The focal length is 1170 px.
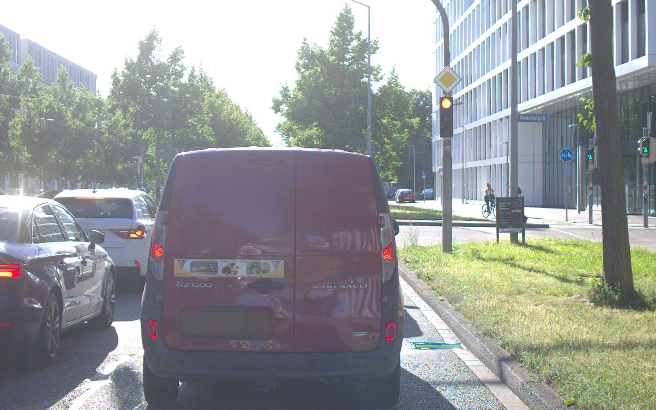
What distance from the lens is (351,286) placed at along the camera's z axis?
7529mm

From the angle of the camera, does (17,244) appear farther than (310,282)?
Yes

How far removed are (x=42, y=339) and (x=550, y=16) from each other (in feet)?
219

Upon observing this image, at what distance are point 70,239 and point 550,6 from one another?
215ft

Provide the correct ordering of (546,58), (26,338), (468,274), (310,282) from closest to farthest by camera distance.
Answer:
(310,282) → (26,338) → (468,274) → (546,58)

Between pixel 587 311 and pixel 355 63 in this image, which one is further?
pixel 355 63

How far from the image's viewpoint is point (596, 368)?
8956 mm

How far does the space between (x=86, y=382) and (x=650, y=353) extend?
457 cm

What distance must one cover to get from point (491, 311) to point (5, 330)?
5790 millimetres

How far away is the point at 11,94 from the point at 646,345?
71520 mm

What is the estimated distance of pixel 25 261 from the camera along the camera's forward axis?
9166 mm

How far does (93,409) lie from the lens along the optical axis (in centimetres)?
796

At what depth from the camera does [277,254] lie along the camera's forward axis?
294 inches

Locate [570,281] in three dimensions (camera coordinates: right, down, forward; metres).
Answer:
(3.69, 1.20, 17.62)

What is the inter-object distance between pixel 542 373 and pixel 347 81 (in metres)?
57.7

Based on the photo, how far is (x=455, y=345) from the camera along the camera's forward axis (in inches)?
459

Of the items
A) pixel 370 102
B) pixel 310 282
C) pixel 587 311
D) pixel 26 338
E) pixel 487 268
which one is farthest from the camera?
pixel 370 102

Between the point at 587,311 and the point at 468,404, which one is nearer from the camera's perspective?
the point at 468,404

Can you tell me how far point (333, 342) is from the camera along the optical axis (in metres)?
7.49

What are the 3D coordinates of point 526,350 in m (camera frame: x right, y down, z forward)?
(1.69, 1.25, 9.84)

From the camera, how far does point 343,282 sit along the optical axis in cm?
751

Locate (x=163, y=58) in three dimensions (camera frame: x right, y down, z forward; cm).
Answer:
(-951, -829, 6875)

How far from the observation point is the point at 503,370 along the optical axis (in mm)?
9689
